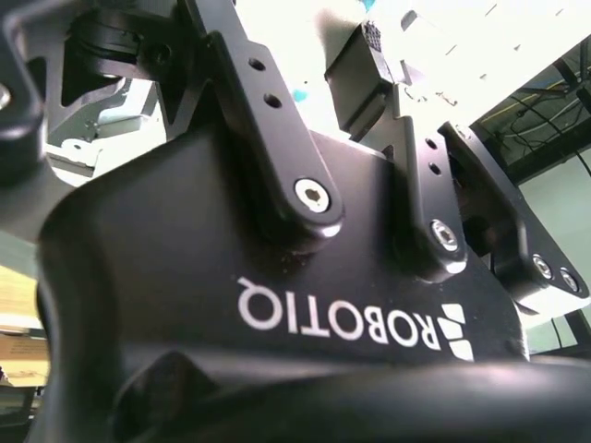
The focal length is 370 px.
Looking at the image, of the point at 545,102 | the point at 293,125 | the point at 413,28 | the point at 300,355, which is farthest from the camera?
the point at 545,102

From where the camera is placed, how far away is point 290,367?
0.062 m

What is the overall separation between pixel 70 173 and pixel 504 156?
1811 mm

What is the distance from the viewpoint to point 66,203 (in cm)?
6.4

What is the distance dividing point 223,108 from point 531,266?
0.321 feet

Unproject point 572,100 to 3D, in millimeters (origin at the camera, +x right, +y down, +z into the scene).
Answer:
(1137, -488, 1469)

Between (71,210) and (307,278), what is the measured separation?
0.044m

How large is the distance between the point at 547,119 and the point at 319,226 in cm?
186.7

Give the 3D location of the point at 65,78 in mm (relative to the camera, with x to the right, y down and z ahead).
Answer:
(-67, -42, 106)

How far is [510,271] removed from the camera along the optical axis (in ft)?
0.359

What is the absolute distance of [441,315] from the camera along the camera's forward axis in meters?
0.085

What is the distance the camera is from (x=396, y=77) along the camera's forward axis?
0.145 metres

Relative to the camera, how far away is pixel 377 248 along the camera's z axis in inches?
3.42

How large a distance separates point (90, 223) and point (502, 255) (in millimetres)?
114

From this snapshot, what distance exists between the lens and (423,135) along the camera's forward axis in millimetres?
116

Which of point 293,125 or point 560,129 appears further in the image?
point 560,129

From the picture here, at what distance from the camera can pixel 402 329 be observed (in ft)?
0.252

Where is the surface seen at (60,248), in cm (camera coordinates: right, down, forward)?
(-3.8, 0.5, 6.0)

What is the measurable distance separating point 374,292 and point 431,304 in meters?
0.016

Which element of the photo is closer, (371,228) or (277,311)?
(277,311)

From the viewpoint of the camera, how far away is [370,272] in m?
0.082

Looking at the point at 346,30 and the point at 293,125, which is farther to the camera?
the point at 346,30

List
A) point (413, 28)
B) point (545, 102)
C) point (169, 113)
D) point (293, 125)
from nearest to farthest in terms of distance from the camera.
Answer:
point (293, 125)
point (169, 113)
point (413, 28)
point (545, 102)
